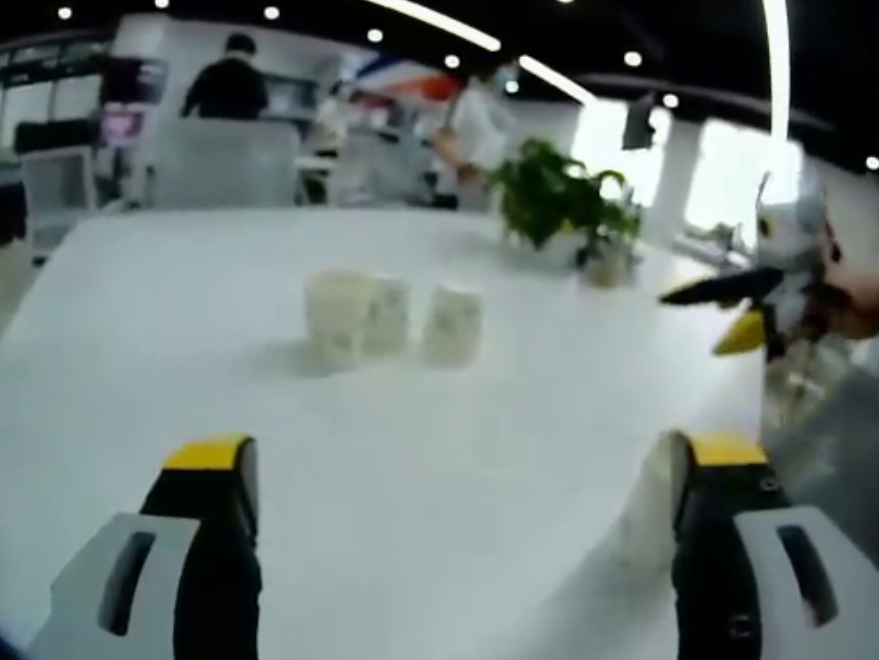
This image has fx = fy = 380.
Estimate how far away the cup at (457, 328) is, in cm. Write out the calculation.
True span ≈ 5.8 cm
Opposite edges: (426, 324), (479, 331)
Apparent span = √((479 - 426)² + (331 - 324)²) = 53 px
Distance = focal length · true span / apparent span = 380 · 5.8 / 53 = 41.6 cm
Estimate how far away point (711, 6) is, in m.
2.031
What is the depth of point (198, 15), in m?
2.882
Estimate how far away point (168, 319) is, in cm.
35.3
